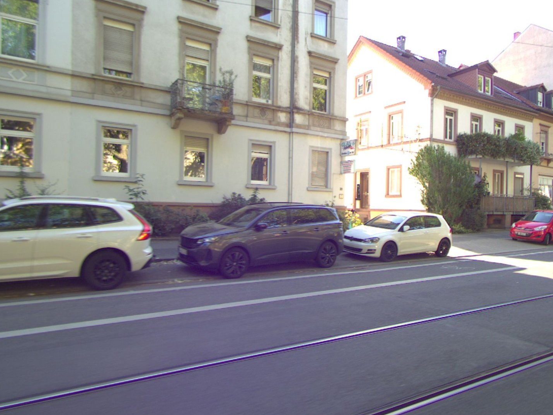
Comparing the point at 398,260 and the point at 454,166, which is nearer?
the point at 398,260

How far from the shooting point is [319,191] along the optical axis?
17999 millimetres

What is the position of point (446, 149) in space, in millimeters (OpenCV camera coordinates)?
(10457, -3438, 22959)

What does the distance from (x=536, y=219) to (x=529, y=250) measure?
4.93m

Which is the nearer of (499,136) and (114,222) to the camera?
(114,222)

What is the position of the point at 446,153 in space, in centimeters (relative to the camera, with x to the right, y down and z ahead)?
(943, -285, 2071)

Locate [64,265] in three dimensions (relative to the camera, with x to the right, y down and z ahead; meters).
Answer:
(-3.81, 0.99, 6.99)

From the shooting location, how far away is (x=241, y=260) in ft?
29.0

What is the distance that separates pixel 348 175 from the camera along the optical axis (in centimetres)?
2786

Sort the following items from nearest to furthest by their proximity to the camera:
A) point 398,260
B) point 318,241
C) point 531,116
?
1. point 318,241
2. point 398,260
3. point 531,116

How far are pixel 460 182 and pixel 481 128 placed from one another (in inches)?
164

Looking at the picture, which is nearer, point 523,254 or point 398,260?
point 398,260

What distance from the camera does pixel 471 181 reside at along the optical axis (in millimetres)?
21426

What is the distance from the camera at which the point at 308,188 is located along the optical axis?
17721mm

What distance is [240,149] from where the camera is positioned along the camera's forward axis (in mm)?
16088

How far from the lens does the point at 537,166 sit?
28647mm

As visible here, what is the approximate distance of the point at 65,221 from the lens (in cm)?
841

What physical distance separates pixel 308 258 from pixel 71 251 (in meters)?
6.08

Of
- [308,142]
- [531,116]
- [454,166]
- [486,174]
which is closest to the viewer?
[308,142]

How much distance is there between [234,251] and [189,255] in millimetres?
1026

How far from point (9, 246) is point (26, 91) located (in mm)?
7744

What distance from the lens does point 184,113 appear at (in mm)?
14707

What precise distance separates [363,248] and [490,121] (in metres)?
19.5
